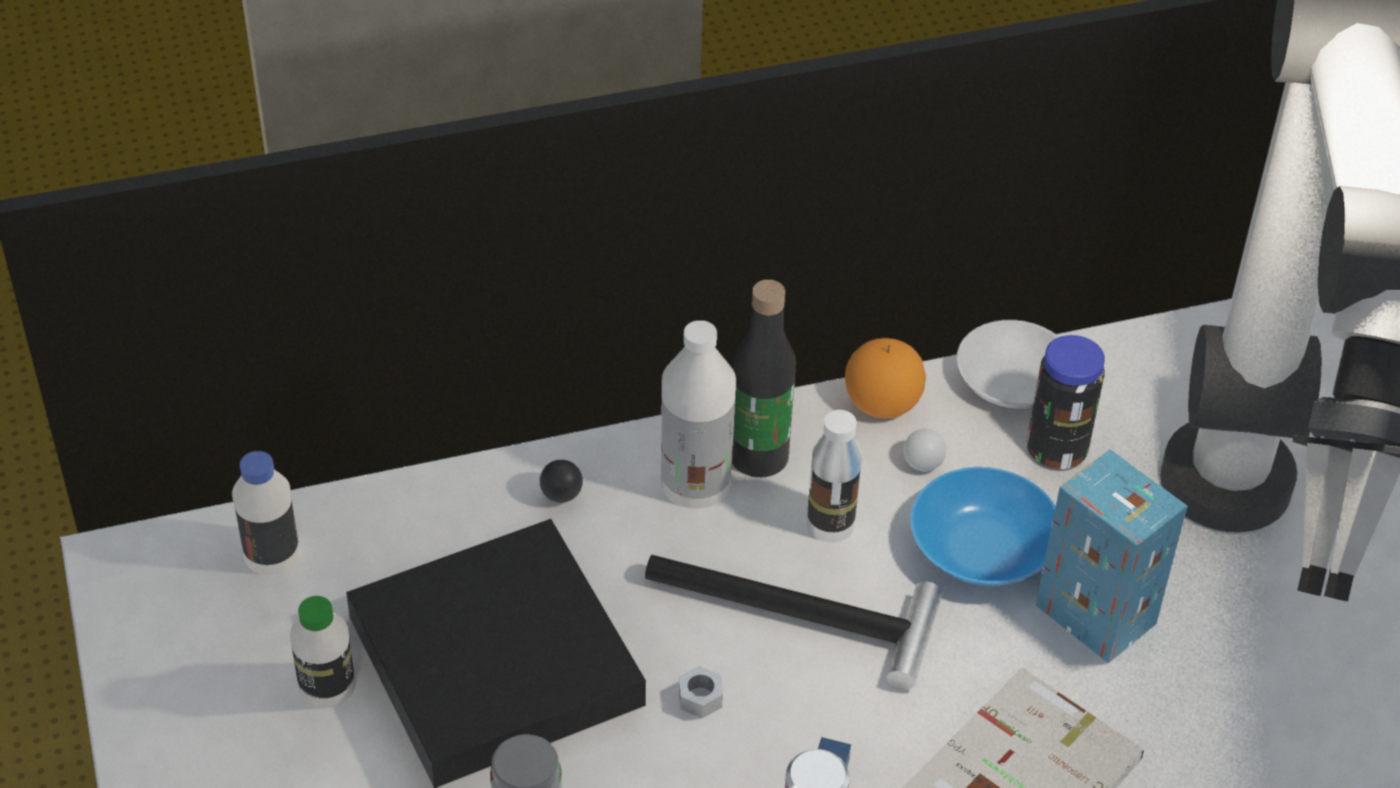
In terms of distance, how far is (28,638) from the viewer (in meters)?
3.216

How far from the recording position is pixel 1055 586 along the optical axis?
223.9 centimetres

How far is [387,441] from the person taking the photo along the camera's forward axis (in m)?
2.870

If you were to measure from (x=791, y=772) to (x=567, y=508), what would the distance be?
465 millimetres

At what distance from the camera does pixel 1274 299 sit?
215.8cm

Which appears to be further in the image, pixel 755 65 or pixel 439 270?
pixel 755 65

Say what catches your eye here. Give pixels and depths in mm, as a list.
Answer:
- bottle (834,479): 2261 mm

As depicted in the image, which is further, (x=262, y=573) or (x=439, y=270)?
(x=439, y=270)

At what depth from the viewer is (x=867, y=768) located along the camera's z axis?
215.2cm

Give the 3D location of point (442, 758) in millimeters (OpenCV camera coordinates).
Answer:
(-226, 320, 2101)

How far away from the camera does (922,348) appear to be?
303.2 centimetres

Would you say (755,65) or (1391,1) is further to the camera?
(755,65)

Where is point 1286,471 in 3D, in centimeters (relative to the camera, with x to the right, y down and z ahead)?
(57.7, 7.6, 235.8)

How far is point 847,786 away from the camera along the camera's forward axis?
1984 mm

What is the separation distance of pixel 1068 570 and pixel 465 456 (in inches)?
24.08

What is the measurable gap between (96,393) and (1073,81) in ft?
3.825

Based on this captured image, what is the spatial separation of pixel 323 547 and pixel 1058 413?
72.5 cm

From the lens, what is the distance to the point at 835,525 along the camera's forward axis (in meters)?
2.311
